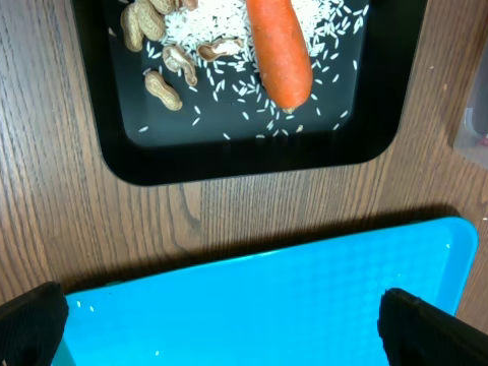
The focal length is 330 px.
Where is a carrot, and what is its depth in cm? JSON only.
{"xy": [280, 44], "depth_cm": 18.6}
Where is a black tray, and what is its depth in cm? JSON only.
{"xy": [185, 153], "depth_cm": 22.9}
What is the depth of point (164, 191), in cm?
24.7
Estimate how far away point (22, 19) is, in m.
0.183
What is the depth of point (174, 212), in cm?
25.7
